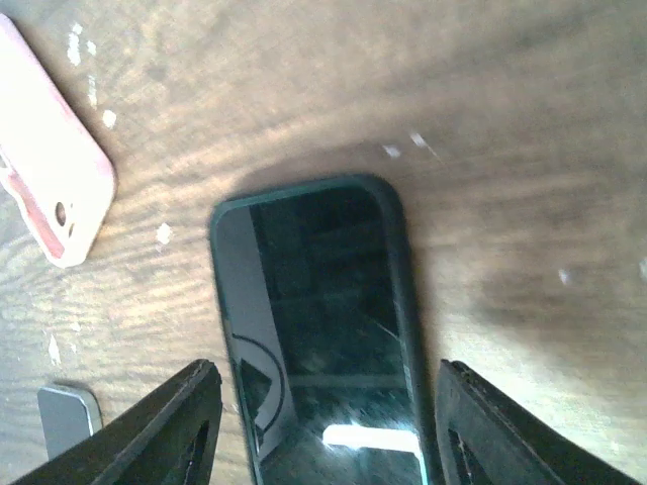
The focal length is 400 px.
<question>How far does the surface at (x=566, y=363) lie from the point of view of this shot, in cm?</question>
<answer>around 10 cm</answer>
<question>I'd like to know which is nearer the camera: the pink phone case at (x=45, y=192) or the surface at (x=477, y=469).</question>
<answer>the surface at (x=477, y=469)</answer>
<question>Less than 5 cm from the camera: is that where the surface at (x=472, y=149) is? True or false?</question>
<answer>false</answer>
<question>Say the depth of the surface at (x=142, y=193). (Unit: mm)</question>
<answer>around 189 mm</answer>
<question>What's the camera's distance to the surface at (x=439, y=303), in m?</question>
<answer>around 0.12 m</answer>
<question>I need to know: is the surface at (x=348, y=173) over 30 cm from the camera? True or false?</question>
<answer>false</answer>
